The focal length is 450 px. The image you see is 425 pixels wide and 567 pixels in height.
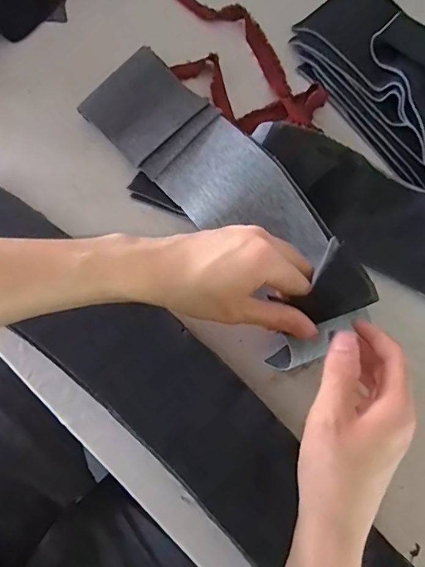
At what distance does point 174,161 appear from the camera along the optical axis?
409mm

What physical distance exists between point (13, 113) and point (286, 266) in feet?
1.052

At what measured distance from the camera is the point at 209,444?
35.2 centimetres

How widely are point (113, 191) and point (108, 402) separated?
19.2cm

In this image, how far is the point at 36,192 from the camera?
0.428m

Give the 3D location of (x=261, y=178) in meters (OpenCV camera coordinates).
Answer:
(0.042, -0.089, 0.380)

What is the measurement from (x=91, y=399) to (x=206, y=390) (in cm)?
10.2

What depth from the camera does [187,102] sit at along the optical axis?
16.38 inches

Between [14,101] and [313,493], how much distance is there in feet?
1.416

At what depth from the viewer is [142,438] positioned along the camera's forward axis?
0.351 m

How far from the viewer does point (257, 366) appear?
1.260 feet

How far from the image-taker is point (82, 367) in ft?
1.169

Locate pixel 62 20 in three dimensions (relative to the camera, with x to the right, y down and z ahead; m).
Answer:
(-0.152, -0.267, 0.452)

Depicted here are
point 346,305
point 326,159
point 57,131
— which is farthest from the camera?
point 57,131

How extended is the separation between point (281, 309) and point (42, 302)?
0.156 m

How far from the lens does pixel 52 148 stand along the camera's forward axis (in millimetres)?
430

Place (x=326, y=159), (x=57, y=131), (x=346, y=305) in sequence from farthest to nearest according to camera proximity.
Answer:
(x=57, y=131) > (x=326, y=159) > (x=346, y=305)

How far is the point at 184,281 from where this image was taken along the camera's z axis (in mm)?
285

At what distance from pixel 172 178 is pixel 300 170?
0.115 metres

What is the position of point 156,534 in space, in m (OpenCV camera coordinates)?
(-0.052, 0.232, 0.413)

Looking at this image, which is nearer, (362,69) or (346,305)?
(346,305)

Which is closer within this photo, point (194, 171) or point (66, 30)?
point (194, 171)

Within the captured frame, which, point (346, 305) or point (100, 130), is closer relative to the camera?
point (346, 305)
